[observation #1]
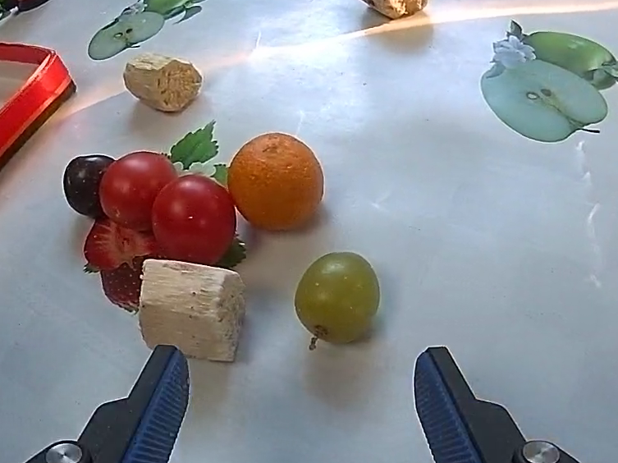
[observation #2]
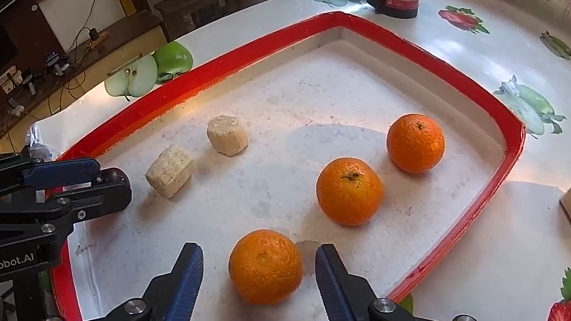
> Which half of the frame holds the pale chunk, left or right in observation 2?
Left
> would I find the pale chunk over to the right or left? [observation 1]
Left
